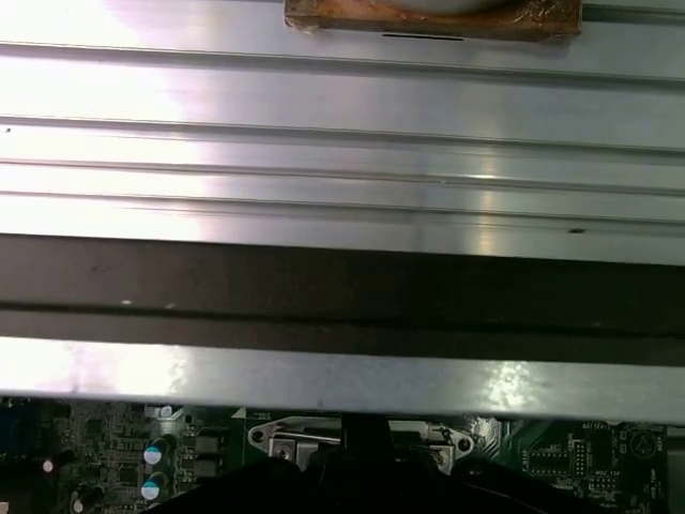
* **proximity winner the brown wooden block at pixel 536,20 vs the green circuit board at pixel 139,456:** the green circuit board
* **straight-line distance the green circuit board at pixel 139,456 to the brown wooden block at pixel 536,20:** 293 millimetres
